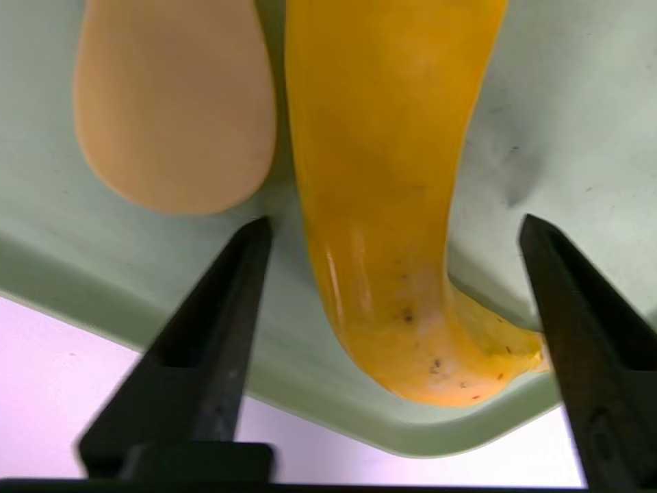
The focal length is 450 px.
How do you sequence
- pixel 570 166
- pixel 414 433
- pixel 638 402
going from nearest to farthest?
pixel 638 402 < pixel 570 166 < pixel 414 433

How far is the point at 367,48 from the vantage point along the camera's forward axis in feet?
0.206

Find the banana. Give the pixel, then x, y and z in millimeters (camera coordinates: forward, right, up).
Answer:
(386, 137), at (72, 9, 18)

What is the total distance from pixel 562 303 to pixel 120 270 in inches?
4.57

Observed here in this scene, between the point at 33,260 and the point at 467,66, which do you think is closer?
the point at 467,66

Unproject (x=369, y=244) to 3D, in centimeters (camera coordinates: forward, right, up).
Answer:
(8.4, 0.8, 0.0)

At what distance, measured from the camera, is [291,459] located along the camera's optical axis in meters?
0.212

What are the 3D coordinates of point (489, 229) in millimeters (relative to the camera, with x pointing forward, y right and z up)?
(132, 49, 5)

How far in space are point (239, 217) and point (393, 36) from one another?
0.072m

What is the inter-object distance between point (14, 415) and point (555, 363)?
0.190 metres

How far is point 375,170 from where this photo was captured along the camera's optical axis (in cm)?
7.5

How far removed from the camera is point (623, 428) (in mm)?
65

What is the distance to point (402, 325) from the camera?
0.101 m

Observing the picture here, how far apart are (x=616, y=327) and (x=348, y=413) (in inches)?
4.88

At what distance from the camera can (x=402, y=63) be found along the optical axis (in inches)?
2.49

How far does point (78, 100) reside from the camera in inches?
3.71

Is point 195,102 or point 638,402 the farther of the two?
point 195,102

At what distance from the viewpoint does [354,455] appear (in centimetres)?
21.5
